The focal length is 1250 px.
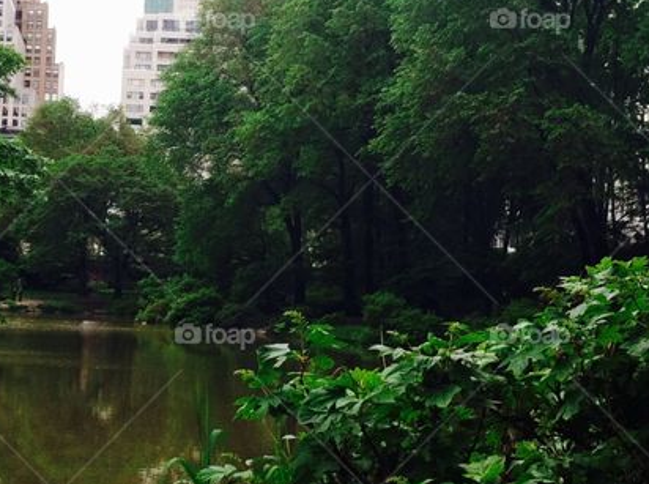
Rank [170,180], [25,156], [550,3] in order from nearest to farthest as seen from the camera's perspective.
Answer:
[25,156]
[550,3]
[170,180]

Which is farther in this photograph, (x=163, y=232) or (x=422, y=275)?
(x=163, y=232)

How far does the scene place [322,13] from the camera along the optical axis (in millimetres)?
35550

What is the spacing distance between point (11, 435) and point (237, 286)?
24.9m

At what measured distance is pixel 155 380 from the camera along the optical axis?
23632 mm

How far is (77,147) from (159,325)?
1661 centimetres

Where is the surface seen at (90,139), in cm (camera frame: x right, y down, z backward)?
(-1118, -485, -5884)

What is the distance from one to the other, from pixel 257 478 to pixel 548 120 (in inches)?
900

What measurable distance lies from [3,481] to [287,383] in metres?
8.84

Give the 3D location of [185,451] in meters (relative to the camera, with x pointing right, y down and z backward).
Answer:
(-1.68, 2.50, -15.14)

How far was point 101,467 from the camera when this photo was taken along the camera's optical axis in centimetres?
1370

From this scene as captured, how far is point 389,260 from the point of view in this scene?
37031 millimetres

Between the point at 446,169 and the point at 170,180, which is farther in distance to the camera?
the point at 170,180

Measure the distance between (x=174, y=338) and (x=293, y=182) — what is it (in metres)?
6.08

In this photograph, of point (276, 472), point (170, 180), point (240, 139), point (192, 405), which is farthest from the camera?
point (170, 180)

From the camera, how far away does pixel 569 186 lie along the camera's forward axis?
2770 centimetres

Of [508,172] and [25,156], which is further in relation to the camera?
[508,172]

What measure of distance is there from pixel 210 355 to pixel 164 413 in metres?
12.5

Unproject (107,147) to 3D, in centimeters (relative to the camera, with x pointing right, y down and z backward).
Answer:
(-945, -409, -5380)

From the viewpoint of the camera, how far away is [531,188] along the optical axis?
29906mm

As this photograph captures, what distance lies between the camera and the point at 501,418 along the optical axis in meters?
4.52

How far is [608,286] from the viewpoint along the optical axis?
4427 mm

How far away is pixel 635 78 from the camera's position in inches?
1165
